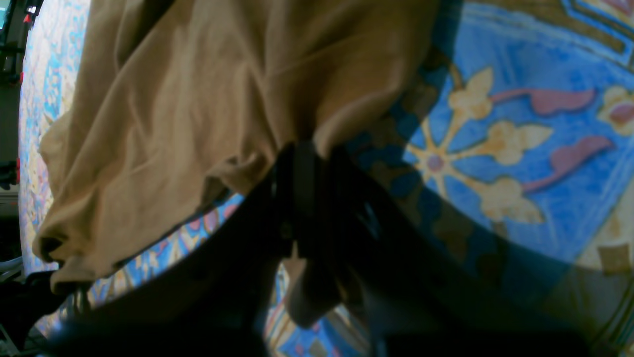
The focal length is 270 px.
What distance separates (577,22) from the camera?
3.10 inches

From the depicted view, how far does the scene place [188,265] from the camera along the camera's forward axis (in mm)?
62

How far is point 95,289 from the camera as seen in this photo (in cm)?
32.1

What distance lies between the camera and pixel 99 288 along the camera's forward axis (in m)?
0.313

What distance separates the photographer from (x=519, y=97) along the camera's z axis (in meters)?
0.088

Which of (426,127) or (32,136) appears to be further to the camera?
(32,136)

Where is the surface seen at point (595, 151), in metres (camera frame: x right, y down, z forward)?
(0.081, -0.008, 0.078)

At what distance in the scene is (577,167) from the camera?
8.0cm

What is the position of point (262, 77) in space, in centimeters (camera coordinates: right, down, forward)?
(-2.4, -4.5, 12.0)

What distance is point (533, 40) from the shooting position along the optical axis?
0.085m

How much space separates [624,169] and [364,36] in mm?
86

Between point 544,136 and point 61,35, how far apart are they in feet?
1.690

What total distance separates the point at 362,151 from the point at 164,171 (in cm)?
13.4

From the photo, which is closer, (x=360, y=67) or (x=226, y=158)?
(x=360, y=67)

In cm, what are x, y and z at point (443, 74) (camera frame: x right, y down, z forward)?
(4.6, -3.8, 9.8)

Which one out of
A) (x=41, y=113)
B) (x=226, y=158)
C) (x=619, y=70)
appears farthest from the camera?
(x=41, y=113)

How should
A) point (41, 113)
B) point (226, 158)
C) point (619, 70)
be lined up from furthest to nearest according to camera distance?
point (41, 113) → point (226, 158) → point (619, 70)

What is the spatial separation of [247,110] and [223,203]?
54 mm

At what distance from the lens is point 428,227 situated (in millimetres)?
106

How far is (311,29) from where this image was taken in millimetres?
100

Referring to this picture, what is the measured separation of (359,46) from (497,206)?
0.073m

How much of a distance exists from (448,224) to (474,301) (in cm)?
5.3

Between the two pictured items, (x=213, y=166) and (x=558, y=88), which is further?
(x=213, y=166)
